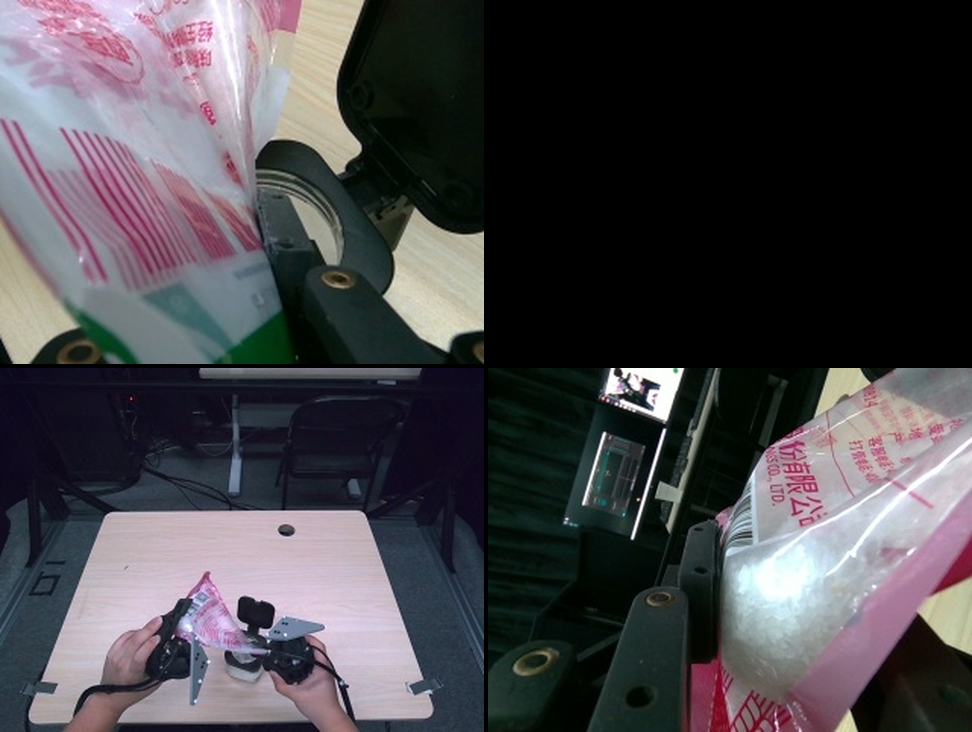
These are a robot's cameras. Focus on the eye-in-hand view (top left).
Please determine how far apart the open-lidded jar at column 335, row 220 and the container lid at column 479, row 88 are. Give it in mm.
around 58 millimetres
What is the depth value of the open-lidded jar at column 335, row 220 in mm?
around 136 millimetres
The container lid at column 479, row 88 is how far from the camera in mm?
around 102 millimetres
What depth does the camera see the spot at pixel column 437, row 103 at in mm?
around 115 millimetres
Which one's further back, the spot at pixel column 451, row 238 or the spot at pixel column 384, row 130?
the spot at pixel column 451, row 238
Of the spot at pixel column 325, row 59 and the spot at pixel column 373, row 267, which has the smaller depth?
the spot at pixel column 373, row 267
Need depth of the spot at pixel column 426, row 9 from the camera. Give it in mm.
around 110 millimetres
Need depth of the spot at pixel column 24, row 311 from the camera. Give it in mm.
around 206 millimetres
